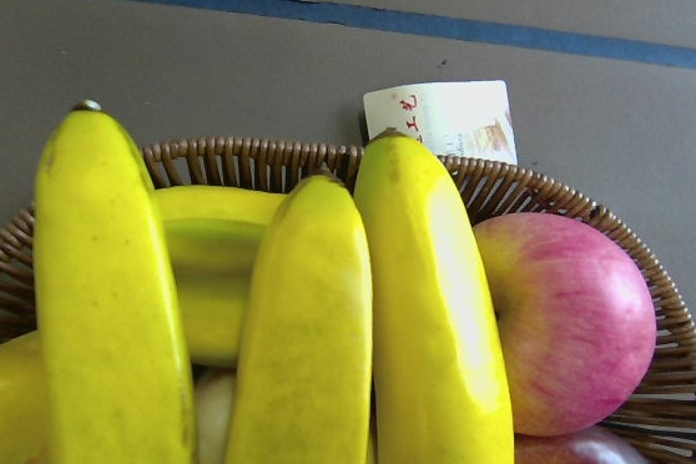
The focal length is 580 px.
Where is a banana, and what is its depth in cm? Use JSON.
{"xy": [296, 448], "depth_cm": 15.0}
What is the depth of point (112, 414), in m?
0.15
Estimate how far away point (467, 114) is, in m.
0.27
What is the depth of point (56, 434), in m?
0.15
